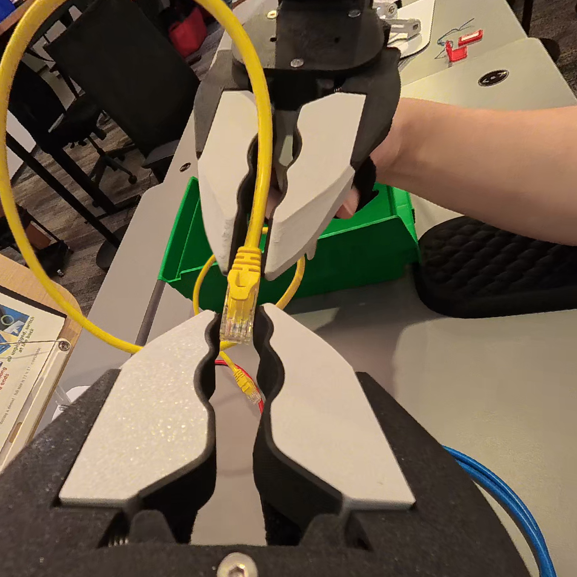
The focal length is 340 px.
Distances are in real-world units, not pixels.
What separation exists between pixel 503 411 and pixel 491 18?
2.490 feet

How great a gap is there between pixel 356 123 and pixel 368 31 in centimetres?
5.6

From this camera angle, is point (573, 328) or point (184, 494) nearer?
point (184, 494)

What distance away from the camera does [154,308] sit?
1.814 ft

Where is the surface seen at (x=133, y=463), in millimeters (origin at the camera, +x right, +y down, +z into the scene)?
(-31, 35, 61)

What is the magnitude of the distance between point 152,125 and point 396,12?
2.877ft

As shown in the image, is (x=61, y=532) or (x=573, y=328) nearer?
(x=61, y=532)

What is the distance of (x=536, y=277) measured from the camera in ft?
1.14

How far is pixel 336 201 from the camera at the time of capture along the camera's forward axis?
0.15m

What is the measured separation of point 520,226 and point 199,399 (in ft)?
1.11

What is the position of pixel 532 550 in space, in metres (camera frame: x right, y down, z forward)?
(0.165, 0.182, 0.238)

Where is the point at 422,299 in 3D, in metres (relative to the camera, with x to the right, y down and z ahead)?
(0.137, 0.016, 0.389)

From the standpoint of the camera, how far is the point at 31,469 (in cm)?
5.7

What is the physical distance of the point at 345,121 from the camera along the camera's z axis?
6.40 inches

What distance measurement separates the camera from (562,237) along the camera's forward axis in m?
0.33

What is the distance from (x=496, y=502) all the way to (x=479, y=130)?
279mm

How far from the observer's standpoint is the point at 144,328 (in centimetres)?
52.9

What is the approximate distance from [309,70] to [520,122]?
0.20 m

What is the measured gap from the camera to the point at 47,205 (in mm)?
3373

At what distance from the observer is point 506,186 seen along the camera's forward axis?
0.31 meters
